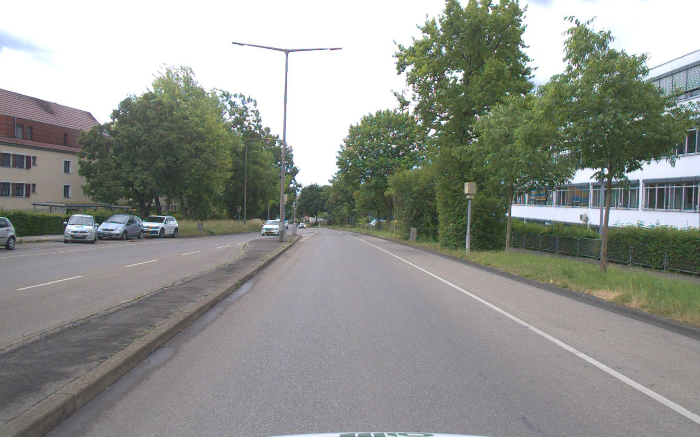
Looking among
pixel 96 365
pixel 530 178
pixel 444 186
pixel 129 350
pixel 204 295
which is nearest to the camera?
pixel 96 365

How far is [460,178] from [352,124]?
43044mm

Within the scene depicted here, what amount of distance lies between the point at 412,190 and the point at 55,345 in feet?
114

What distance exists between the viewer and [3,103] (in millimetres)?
64321

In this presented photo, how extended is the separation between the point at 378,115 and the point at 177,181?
28734 millimetres

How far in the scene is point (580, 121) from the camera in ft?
46.2

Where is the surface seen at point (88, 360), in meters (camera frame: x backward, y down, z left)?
(-5.76, 1.36, 2.62)

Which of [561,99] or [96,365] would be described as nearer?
[96,365]

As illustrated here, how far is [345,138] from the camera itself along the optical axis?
2713 inches

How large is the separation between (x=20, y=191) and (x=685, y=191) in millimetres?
61034

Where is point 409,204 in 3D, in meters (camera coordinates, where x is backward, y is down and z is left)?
(-40.09, -0.71, -3.66)

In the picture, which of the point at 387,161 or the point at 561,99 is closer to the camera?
the point at 561,99

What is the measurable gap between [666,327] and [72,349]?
8.07 meters

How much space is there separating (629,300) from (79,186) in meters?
71.6

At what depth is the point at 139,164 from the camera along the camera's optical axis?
46.3 m

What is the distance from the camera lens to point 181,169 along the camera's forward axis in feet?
161

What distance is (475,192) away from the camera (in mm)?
24355

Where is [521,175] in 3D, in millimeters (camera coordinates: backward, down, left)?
(-23369, -1507, -6573)

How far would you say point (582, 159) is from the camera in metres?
15.2

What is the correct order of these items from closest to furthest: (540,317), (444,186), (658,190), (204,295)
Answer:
(540,317) < (204,295) < (444,186) < (658,190)

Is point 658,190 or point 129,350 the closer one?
point 129,350

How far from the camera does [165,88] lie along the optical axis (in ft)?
200

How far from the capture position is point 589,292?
1192 centimetres
